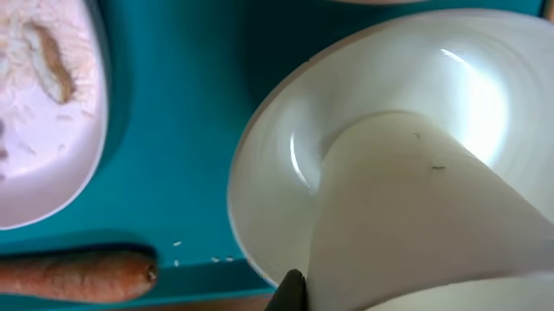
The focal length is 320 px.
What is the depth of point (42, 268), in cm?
17.2
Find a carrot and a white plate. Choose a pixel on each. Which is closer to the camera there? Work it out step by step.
Carrot: pixel (93, 276), depth ≈ 16.5 cm
White plate: pixel (54, 133), depth ≈ 13.1 cm
Compare the depths: 13.1 < 16.5
Closer to the camera: white plate
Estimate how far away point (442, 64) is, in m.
0.113
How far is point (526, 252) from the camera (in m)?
0.063
